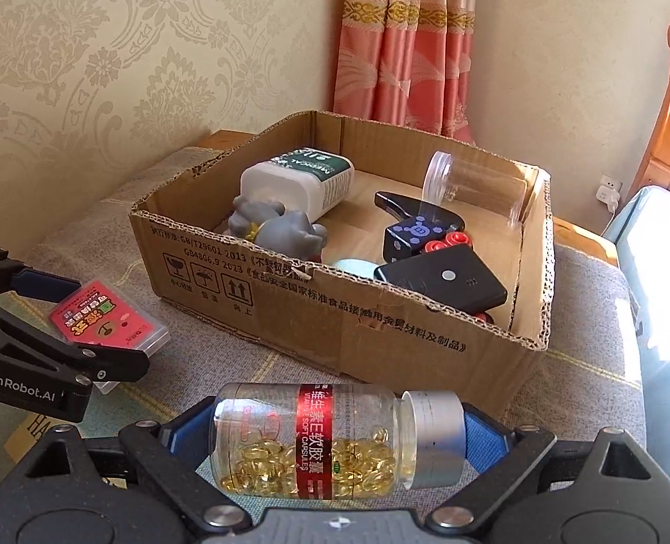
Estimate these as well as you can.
the surface at (518, 302) vs the surface at (519, 261) farther ... The surface at (519, 261)
the cardboard box at (352, 321) vs the white bottle at (299, 180) farther ... The white bottle
the surface at (447, 352) vs the surface at (106, 224) farther ... The surface at (106, 224)
